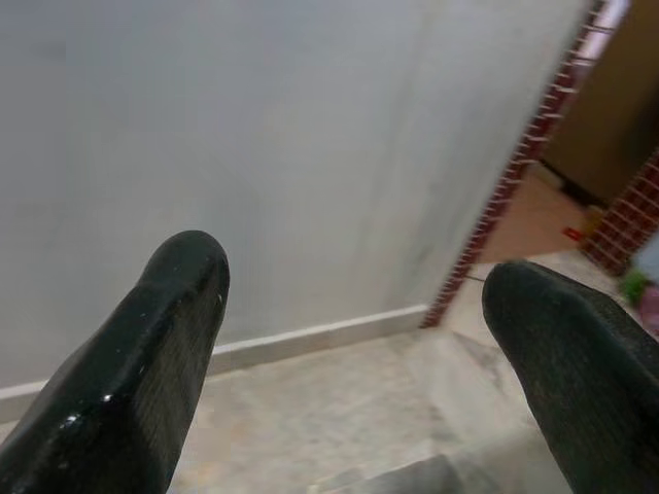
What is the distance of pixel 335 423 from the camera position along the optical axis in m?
0.919

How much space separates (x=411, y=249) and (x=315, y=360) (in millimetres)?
360

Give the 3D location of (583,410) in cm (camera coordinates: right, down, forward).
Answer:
(4.1, 2.6, 6.9)

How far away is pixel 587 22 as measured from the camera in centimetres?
71.8

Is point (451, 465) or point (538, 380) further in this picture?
point (451, 465)

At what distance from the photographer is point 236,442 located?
0.850 metres

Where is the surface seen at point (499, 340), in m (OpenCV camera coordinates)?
(0.039, 0.021, 0.098)

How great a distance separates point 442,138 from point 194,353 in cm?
79.0

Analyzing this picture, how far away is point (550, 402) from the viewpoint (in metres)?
0.078

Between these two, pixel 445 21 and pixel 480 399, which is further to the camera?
pixel 480 399

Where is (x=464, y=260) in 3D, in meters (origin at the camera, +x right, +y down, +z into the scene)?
(0.326, 0.022, 1.032)

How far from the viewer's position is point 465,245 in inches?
39.75

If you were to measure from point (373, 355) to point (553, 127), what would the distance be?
2.199ft

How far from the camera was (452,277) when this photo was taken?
1069 millimetres

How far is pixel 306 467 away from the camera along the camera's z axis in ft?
2.770

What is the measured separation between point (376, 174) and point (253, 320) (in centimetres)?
39.9

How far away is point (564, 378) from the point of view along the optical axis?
0.240 feet

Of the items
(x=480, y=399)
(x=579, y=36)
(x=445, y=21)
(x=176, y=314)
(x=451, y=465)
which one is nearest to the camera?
(x=176, y=314)

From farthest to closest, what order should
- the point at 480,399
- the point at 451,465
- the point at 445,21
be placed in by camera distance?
the point at 480,399 → the point at 451,465 → the point at 445,21

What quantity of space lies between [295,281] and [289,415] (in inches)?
11.80

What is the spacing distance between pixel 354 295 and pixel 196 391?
89.5 centimetres

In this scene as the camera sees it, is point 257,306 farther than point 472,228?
No

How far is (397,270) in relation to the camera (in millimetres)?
976
